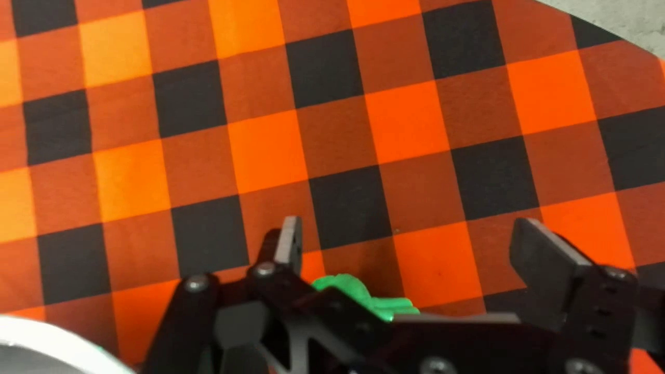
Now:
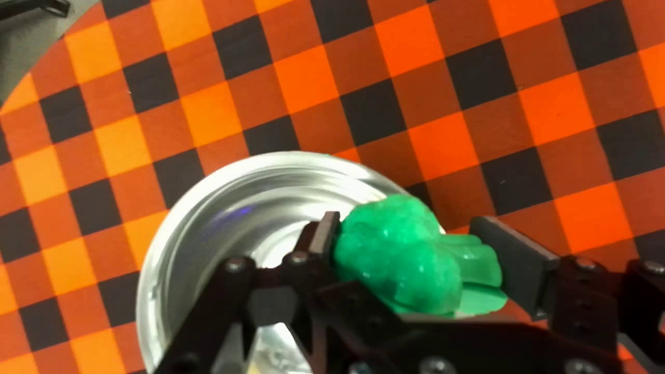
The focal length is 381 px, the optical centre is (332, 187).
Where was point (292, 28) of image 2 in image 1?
[125, 111]
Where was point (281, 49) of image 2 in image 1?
[106, 136]
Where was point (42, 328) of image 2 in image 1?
out of view
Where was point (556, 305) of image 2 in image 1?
on the gripper
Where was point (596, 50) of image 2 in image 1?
[486, 197]
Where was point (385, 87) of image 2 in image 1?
[228, 203]
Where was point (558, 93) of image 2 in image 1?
[437, 243]
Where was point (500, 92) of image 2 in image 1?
[369, 232]
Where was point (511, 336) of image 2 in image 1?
on the gripper
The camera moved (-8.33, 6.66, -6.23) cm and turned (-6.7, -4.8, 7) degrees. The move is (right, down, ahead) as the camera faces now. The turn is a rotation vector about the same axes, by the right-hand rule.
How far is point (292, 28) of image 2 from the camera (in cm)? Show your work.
Same point in image 1: (125, 111)
Lens distortion: small
With the camera's turn undone = (125, 111) rotated by (6.7, 4.8, -7) degrees = (150, 92)
Disparity in x = 150 − 292 = -142 px
Pixels from centre = 150 − 332 = -182 px
Depth = (focal length × move right − pixels from centre × move ahead) / disparity = (381 × (-8.33) − (-182) × (-6.23)) / (-142) = (-3173.73 − 1133.86) / (-142) = -4307.59 / (-142) = 30.3 cm
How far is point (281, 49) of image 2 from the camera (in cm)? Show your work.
Same point in image 1: (106, 136)
Lens distortion: small
With the camera's turn undone = (106, 136) rotated by (6.7, 4.8, -7) degrees = (137, 119)
Disparity in x = 137 − 281 = -144 px
Pixels from centre = 137 − 332 = -195 px
Depth = (focal length × move right − pixels from centre × move ahead) / disparity = (381 × (-8.33) − (-195) × (-6.23)) / (-144) = (-3173.73 − 1214.85) / (-144) = -4388.58 / (-144) = 30.5 cm
